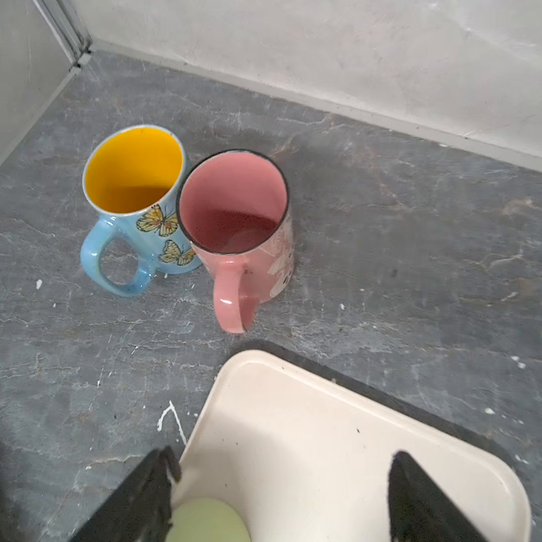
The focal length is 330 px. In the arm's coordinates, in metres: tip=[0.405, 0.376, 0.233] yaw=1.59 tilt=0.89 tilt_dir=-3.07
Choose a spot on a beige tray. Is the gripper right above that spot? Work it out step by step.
Beige tray: at (293, 447)
Where the gripper would land: (293, 445)
Offset right in the picture ≈ -0.001 m
Offset up in the picture ≈ -0.001 m
Picture right, in the arm's axes = (cos(yaw), sin(yaw)) = (cos(1.59), sin(1.59)) = (-0.019, 1.000)
Picture up, in the arm's axes = (-sin(yaw), cos(yaw)) = (-1.000, -0.019)
Move = offset right × picture right + offset up × picture up = -0.001 × (-0.019, 1.000) + (-0.001) × (-1.000, -0.019) = (0.001, -0.001) m
Goal = tip + move = (0.405, 0.376) + (0.001, -0.001) = (0.406, 0.375) m
Length of the move = √(0.001² + (-0.001)²) = 0.001 m
Lined up (within 0.02 m)? 0.001 < 0.02, so yes
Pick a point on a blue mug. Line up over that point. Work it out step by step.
Blue mug: at (135, 169)
Where the gripper would land: (293, 445)
Offset right in the picture ≈ -0.139 m
Offset up in the picture ≈ 0.220 m
Picture right, in the arm's axes = (cos(yaw), sin(yaw)) = (cos(1.59), sin(1.59)) = (-0.019, 1.000)
Picture up, in the arm's axes = (-sin(yaw), cos(yaw)) = (-1.000, -0.019)
Move = offset right × picture right + offset up × picture up = -0.139 × (-0.019, 1.000) + 0.220 × (-1.000, -0.019) = (-0.217, -0.143) m
Goal = tip + move = (0.405, 0.376) + (-0.217, -0.143) = (0.188, 0.233) m
Length of the move = √((-0.217)² + (-0.143)²) = 0.260 m
Lined up already (within 0.02 m)? 0.260 ≥ 0.02, so no
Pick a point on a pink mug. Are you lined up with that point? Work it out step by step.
Pink mug: at (233, 192)
Where the gripper would land: (293, 445)
Offset right in the picture ≈ -0.046 m
Offset up in the picture ≈ 0.192 m
Picture right, in the arm's axes = (cos(yaw), sin(yaw)) = (cos(1.59), sin(1.59)) = (-0.019, 1.000)
Picture up, in the arm's axes = (-sin(yaw), cos(yaw)) = (-1.000, -0.019)
Move = offset right × picture right + offset up × picture up = -0.046 × (-0.019, 1.000) + 0.192 × (-1.000, -0.019) = (-0.191, -0.050) m
Goal = tip + move = (0.405, 0.376) + (-0.191, -0.050) = (0.214, 0.326) m
Length of the move = √((-0.191)² + (-0.050)²) = 0.197 m
Lined up (within 0.02 m)? 0.197 ≥ 0.02, so no
